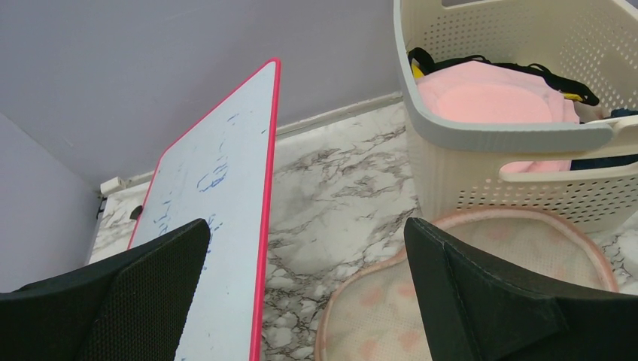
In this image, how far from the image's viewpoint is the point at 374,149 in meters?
0.542

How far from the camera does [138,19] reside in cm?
45.4

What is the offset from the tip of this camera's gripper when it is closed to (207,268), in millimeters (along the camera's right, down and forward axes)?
(-99, 59, 152)

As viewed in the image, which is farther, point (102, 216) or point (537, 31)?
point (102, 216)

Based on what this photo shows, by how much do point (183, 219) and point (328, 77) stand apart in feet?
1.169

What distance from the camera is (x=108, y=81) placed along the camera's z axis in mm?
505

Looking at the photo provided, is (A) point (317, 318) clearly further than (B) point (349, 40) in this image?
No

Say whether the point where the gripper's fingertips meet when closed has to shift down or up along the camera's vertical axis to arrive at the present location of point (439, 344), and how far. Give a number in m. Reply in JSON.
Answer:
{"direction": "down", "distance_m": 0.035}

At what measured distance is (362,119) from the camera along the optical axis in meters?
0.598

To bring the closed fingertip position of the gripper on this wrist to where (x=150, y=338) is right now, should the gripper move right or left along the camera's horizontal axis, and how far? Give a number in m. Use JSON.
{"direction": "left", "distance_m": 0.044}

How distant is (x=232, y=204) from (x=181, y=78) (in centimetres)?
31.5

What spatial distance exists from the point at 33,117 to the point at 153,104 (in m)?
0.182

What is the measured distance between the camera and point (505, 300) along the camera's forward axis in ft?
0.227

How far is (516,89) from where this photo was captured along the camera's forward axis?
0.369 m

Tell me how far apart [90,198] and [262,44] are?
0.442 m

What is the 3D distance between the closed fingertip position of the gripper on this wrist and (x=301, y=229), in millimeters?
325

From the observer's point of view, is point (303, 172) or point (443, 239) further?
point (303, 172)

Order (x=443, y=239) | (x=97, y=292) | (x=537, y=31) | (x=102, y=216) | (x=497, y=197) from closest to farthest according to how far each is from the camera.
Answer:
(x=97, y=292)
(x=443, y=239)
(x=497, y=197)
(x=537, y=31)
(x=102, y=216)

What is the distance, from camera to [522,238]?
359mm

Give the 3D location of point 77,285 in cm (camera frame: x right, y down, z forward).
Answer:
(-5.5, 2.3, 7.3)

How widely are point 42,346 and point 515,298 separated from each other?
0.300 ft

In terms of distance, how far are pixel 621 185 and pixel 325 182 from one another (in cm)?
34.9

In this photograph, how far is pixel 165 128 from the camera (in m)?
0.585

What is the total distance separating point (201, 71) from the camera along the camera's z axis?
1.727ft

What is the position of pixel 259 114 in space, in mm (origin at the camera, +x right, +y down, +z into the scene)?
(-74, -82, 383)

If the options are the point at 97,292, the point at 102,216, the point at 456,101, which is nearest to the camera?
the point at 97,292

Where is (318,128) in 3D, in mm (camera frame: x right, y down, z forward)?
(-7, -103, 605)
